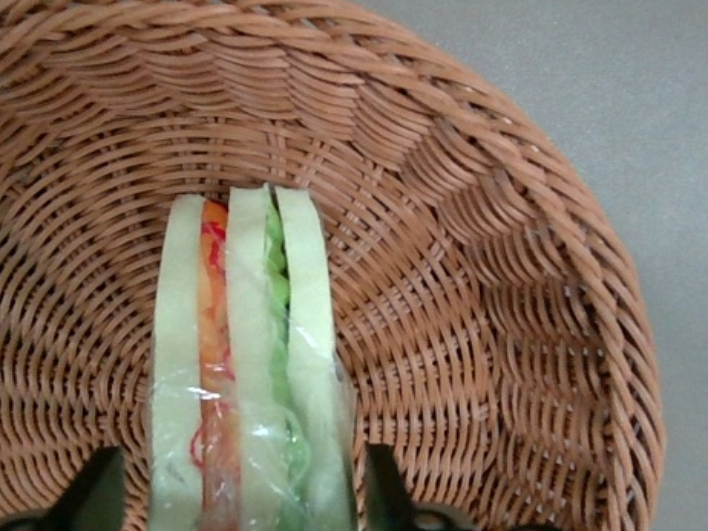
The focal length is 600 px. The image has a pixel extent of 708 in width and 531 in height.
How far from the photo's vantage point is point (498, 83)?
8.21 inches

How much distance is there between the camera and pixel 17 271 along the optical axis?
0.206 meters

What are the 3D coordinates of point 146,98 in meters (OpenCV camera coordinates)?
(-0.066, -0.053, 0.183)

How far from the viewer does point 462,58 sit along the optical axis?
0.206 metres

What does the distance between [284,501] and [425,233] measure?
0.104 metres

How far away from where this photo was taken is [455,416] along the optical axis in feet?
0.733

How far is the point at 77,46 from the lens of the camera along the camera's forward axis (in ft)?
0.520

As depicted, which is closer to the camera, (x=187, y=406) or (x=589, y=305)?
(x=187, y=406)

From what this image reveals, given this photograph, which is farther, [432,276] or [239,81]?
[432,276]

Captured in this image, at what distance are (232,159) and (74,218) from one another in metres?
0.061

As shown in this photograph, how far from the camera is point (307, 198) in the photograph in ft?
0.607

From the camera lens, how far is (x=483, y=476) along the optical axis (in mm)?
235

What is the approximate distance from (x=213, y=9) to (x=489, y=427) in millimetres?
173

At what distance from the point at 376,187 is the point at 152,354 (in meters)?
0.091

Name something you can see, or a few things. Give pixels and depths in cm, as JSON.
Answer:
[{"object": "basket", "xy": [2, 178], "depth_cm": 19.7}, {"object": "sandwich", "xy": [241, 363], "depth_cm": 15.2}]

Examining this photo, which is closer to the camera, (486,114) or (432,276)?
(486,114)

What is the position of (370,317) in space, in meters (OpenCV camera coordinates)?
(0.005, 0.018, 0.211)

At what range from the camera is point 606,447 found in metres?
0.190
